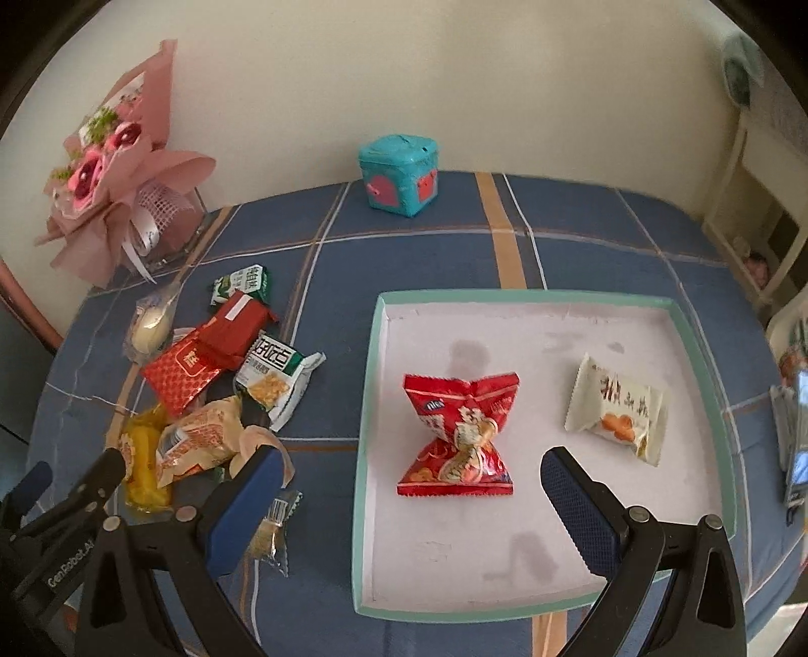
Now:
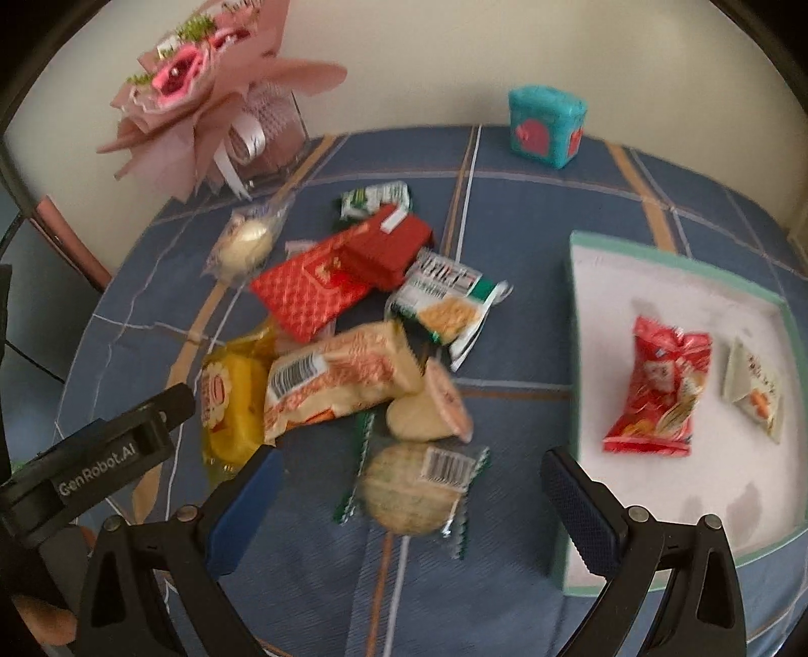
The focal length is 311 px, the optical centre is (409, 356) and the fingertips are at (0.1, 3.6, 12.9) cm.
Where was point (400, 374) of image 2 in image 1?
[226, 440]
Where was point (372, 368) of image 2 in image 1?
[211, 435]
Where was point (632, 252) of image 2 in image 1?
[452, 298]
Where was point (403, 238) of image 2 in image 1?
[240, 325]
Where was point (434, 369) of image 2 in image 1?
[249, 434]
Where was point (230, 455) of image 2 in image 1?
[140, 499]
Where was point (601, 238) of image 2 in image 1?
[414, 292]
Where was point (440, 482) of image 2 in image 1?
[265, 518]
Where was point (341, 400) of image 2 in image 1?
[203, 458]
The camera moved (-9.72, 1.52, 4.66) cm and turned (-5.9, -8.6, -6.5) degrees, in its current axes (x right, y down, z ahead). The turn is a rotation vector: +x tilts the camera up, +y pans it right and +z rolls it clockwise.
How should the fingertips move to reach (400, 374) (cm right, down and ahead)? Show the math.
In image 1: (226, 440)
Lens distortion: too large to triangulate
Estimated depth ≈ 15.8 cm
Right of the camera = (x − centre x) × depth / focal length = (400 − 409) × 15.8 / 311 = -0.5 cm
Down from the camera = (y − centre y) × depth / focal length = (374 − 356) × 15.8 / 311 = 0.9 cm
Offset = (right, down, depth) − fingertips = (-0.5, 0.9, 15.8) − (0.1, 3.6, 12.9) = (-0.6, -2.7, 2.9) cm
Would the fingertips close on that exact spot? no
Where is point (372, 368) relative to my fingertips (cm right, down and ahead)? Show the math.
In image 1: (211, 435)
Lens distortion: too large to triangulate
Estimated depth ≈ 16.0 cm
Right of the camera = (x − centre x) × depth / focal length = (372 − 409) × 16.0 / 311 = -1.9 cm
Down from the camera = (y − centre y) × depth / focal length = (368 − 356) × 16.0 / 311 = 0.6 cm
Offset = (right, down, depth) − fingertips = (-1.9, 0.6, 16.0) − (0.1, 3.6, 12.9) = (-2.0, -3.0, 3.1) cm
Would the fingertips close on that exact spot? no
